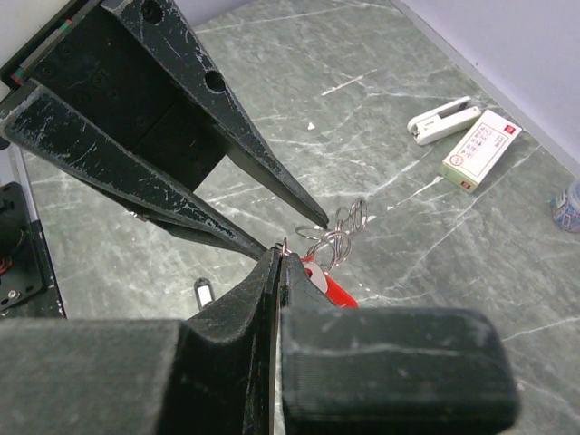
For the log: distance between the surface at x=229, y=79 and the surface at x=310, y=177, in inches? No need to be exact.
10 inches
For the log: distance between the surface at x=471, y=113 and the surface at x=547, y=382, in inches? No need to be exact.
14 inches
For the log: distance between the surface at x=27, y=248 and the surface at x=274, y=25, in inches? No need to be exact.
22 inches
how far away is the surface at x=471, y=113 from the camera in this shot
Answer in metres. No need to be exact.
It's roughly 0.52 metres from the lens.
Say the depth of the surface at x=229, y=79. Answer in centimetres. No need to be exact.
Estimated at 62 centimetres.
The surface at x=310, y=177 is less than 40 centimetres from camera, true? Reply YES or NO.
NO
